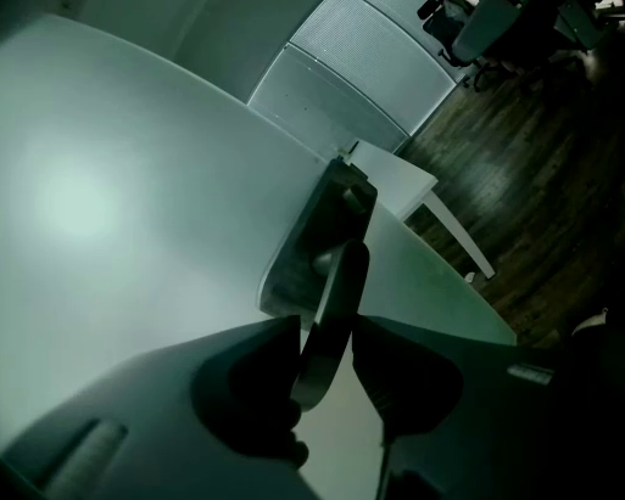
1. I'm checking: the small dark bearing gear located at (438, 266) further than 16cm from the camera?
I can't tell, because I don't see any small dark bearing gear.
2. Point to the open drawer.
I can't spot any open drawer.
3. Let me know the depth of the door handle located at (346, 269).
The camera is separated from the door handle located at (346, 269) by 10cm.
